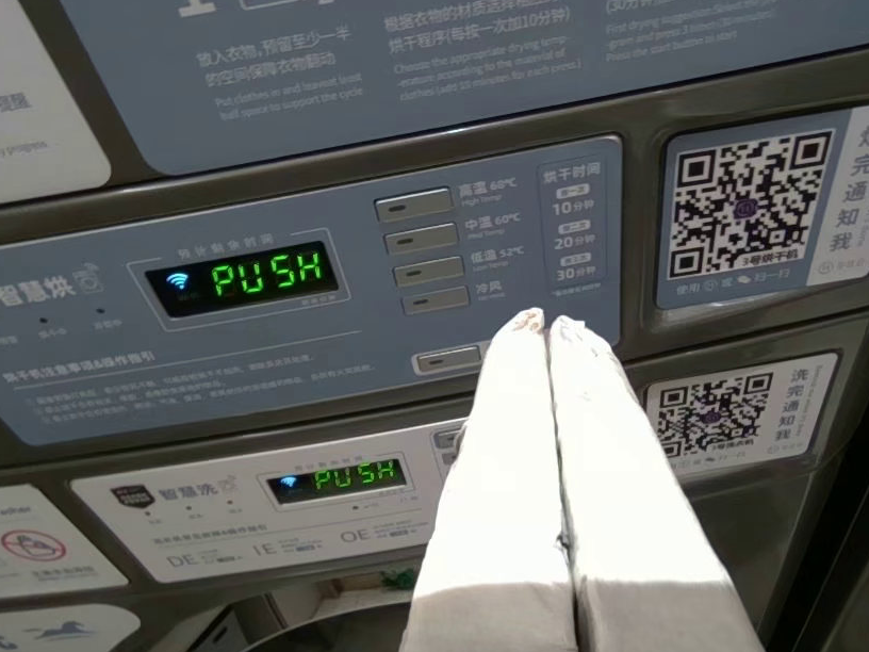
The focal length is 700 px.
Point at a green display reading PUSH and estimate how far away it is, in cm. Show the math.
Position in the image: (275, 274)
Edges: (155, 295), (330, 265)
Span in the image = sqrt((330 - 155)^2 + (295 - 265)^2) = 178 px
Actual span: about 6.9 cm
Distance from the camera = focal length * actual span / span in the image = 700 * 6.9 / 178 = 27.1 cm
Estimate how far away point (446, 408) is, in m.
0.337
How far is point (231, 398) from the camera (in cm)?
31.2
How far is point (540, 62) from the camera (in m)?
0.223
